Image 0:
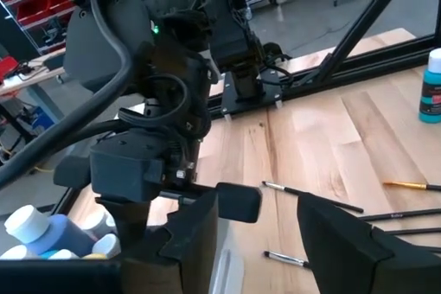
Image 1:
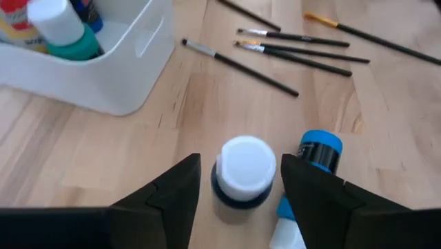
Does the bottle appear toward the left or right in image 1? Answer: Left
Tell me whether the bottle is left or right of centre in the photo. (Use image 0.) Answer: Right
